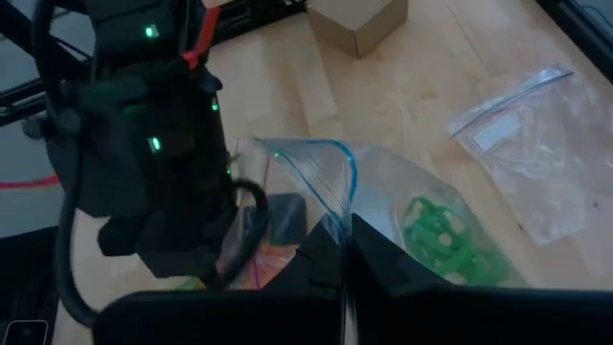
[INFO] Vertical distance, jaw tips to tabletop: 23.5 cm
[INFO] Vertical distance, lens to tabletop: 34.0 cm
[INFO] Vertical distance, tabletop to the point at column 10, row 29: 14.1 cm
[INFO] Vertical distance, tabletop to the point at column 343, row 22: 5.2 cm
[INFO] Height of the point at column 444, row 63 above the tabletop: 0.0 cm
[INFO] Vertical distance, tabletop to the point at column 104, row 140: 23.0 cm
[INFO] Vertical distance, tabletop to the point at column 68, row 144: 23.4 cm
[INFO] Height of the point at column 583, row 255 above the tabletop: 0.0 cm
